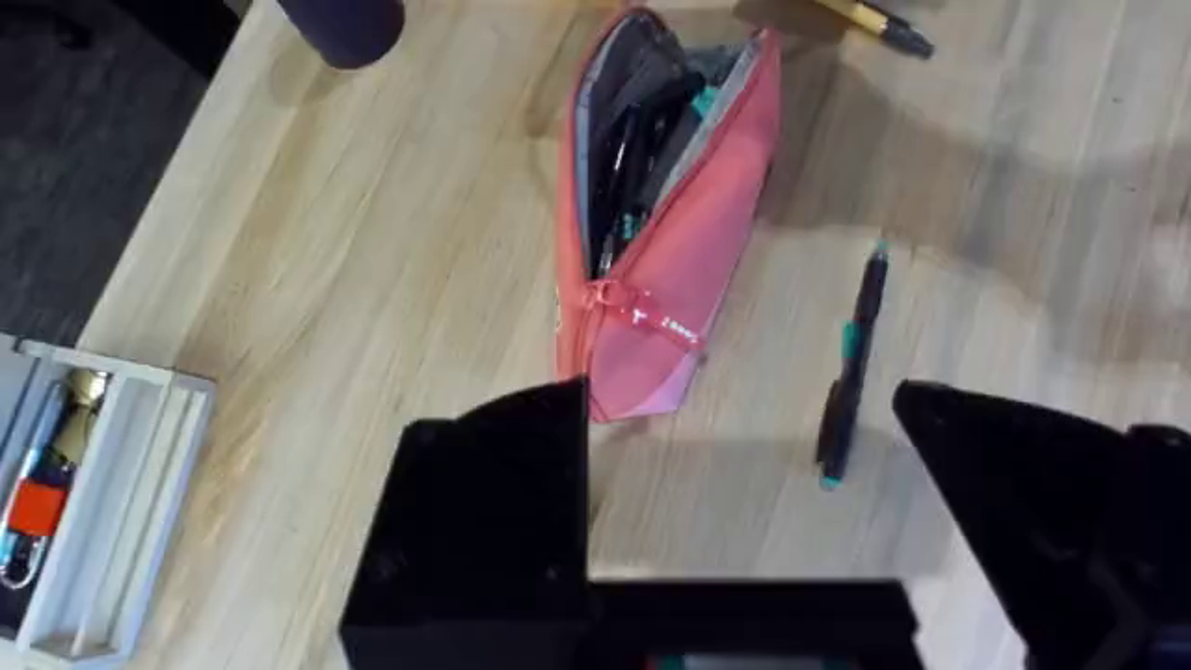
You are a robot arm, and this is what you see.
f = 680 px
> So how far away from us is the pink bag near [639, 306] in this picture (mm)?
327
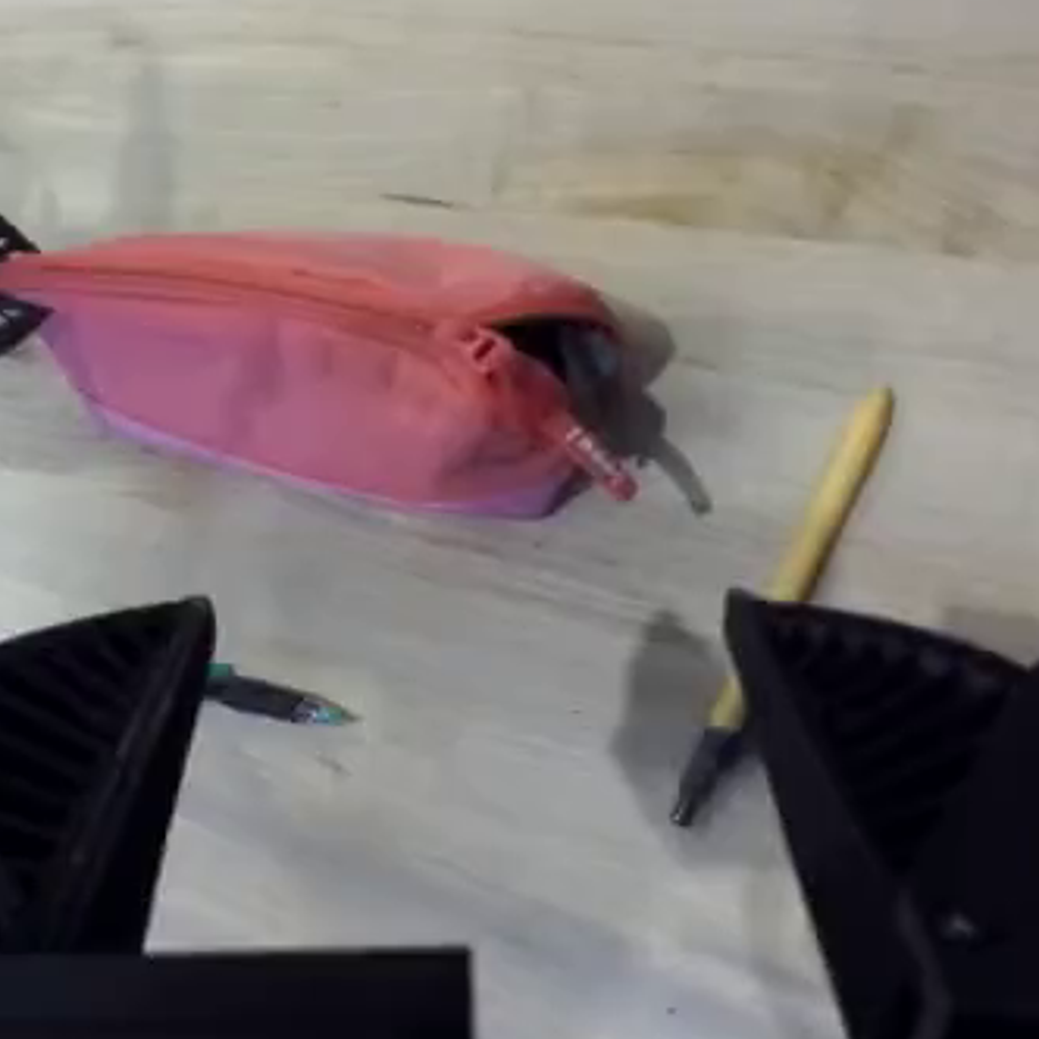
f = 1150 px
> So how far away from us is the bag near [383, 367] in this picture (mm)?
335
